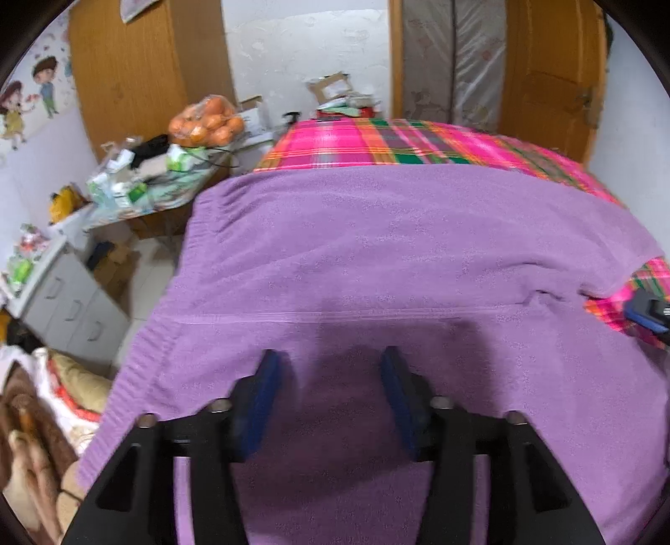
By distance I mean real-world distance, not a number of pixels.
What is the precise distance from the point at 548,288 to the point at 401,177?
167 millimetres

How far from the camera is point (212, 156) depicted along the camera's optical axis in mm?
746

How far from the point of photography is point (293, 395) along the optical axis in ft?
0.349

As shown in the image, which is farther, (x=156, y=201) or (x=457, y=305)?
(x=156, y=201)

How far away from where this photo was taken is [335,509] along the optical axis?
2.93 inches

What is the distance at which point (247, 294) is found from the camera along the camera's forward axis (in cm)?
14.4

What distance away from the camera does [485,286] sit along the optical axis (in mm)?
135

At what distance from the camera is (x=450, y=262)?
15.0 centimetres

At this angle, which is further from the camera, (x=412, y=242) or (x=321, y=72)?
(x=321, y=72)

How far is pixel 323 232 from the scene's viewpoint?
0.573ft

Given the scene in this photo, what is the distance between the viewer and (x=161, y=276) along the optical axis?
1.207 meters

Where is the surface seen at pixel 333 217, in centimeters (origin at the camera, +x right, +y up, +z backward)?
(0.0, 5.2, -18.7)

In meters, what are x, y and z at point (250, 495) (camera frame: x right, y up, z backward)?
(-0.035, -0.088, -0.079)

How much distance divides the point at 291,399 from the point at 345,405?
0.079ft

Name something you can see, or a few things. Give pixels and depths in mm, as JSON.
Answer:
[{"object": "purple fleece garment", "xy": [398, 260], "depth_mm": 153}]

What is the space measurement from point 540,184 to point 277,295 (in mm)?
351

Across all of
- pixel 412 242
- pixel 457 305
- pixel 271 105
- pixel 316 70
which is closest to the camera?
pixel 457 305

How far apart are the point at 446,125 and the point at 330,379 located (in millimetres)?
549
